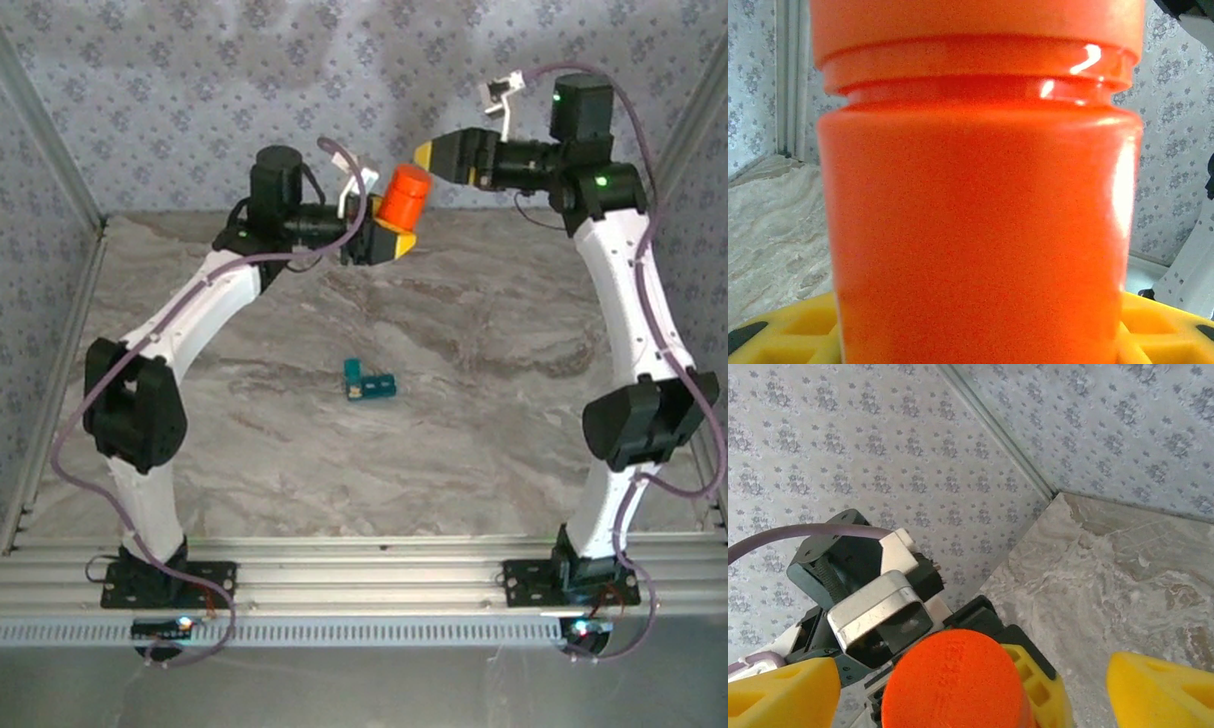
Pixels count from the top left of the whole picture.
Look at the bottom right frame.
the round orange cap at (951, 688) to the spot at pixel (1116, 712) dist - 51 millimetres.
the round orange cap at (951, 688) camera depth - 106 millimetres.
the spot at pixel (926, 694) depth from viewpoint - 106 millimetres.
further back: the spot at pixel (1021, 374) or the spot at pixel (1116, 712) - The spot at pixel (1021, 374).
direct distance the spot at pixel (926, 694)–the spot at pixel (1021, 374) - 607 millimetres.
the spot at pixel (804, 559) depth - 221 millimetres.
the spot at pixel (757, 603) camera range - 699 millimetres.
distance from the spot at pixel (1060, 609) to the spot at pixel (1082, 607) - 46 millimetres.
